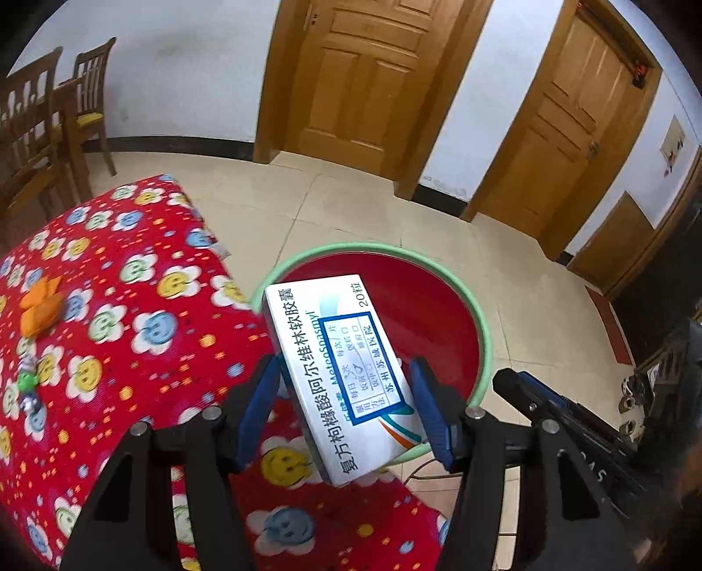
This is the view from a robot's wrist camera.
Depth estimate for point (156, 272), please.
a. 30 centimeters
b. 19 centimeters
b
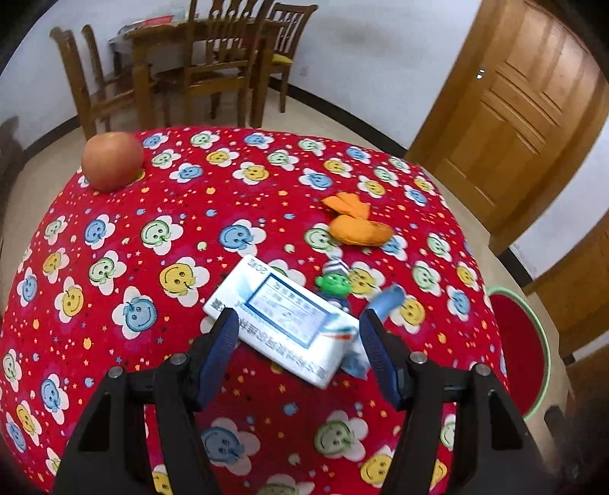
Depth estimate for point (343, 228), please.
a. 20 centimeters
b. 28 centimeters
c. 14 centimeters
a
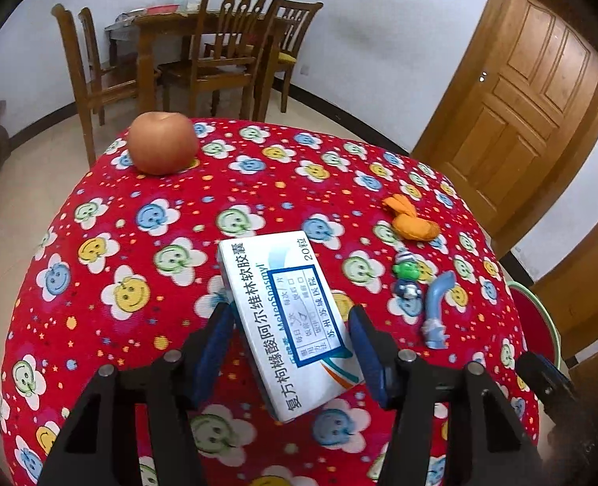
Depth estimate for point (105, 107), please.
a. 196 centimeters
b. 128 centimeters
b
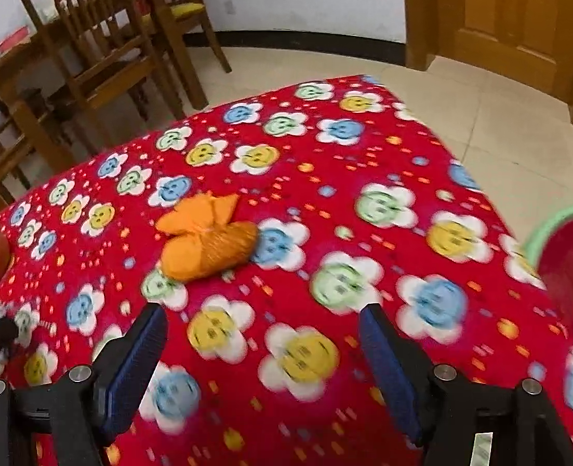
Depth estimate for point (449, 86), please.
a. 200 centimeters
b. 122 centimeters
b
